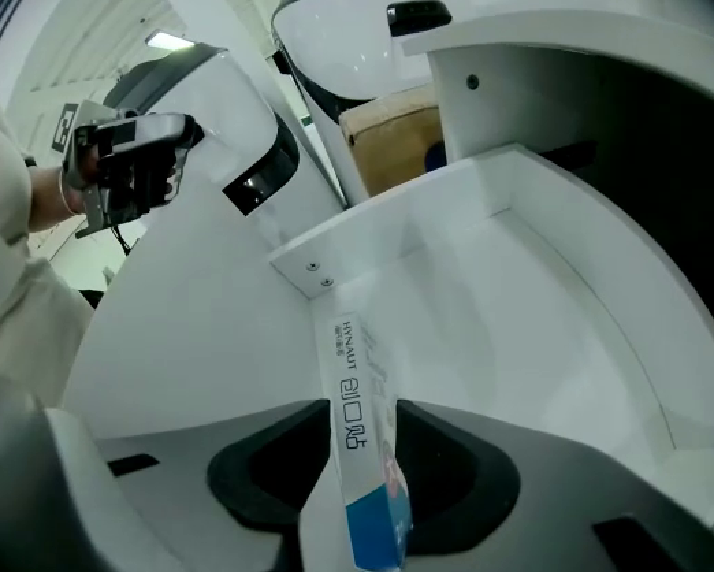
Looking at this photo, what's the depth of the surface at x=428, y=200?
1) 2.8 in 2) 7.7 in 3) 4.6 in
2
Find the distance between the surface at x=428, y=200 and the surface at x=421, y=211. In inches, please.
0.5 in
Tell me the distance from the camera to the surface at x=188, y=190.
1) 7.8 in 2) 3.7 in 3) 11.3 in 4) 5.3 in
4
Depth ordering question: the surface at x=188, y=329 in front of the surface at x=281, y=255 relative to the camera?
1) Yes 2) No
1
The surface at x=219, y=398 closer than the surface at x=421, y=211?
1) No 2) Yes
2
